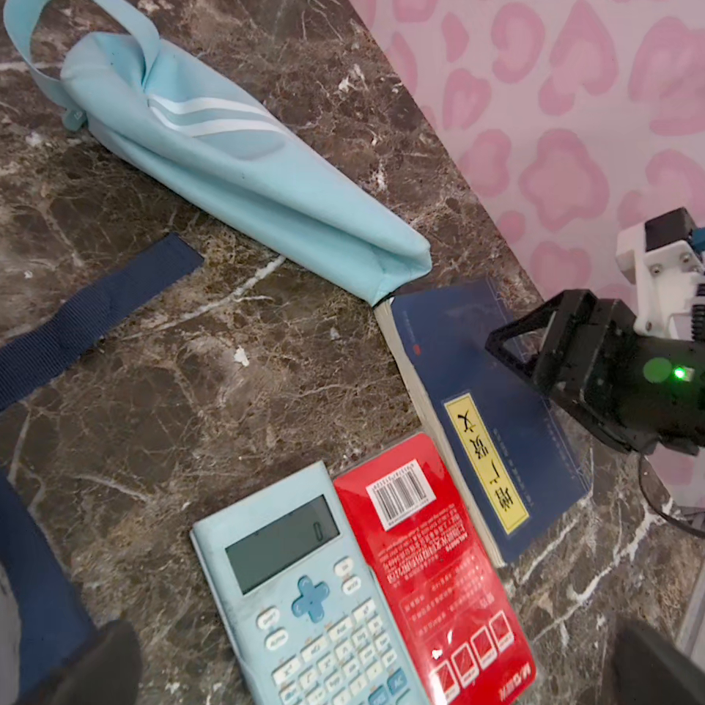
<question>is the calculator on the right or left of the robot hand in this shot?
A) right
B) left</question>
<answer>B)</answer>
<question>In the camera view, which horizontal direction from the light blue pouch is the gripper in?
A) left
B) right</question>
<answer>B)</answer>
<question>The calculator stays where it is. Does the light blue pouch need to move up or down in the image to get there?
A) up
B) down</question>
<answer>B)</answer>
